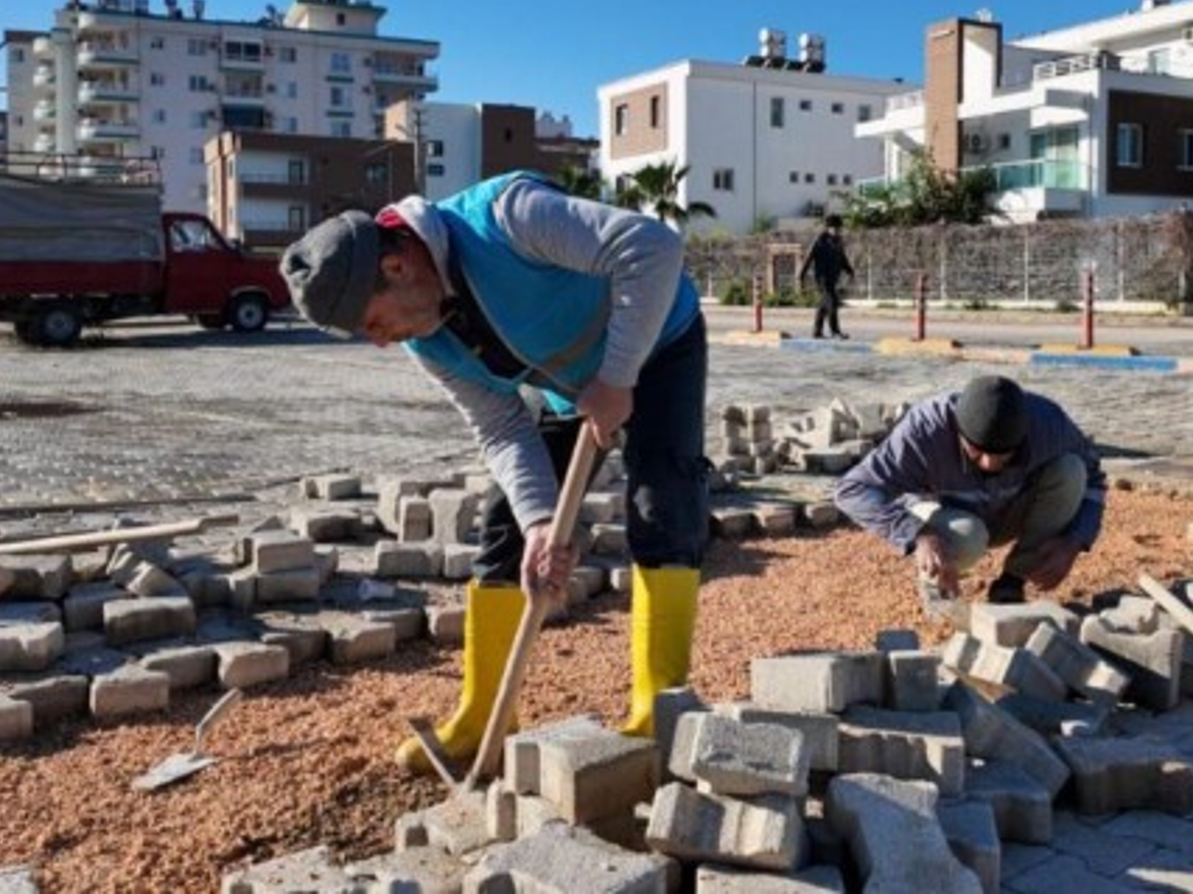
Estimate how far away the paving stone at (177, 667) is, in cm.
381.2
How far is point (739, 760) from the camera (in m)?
2.412
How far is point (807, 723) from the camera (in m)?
2.615
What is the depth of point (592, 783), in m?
2.558
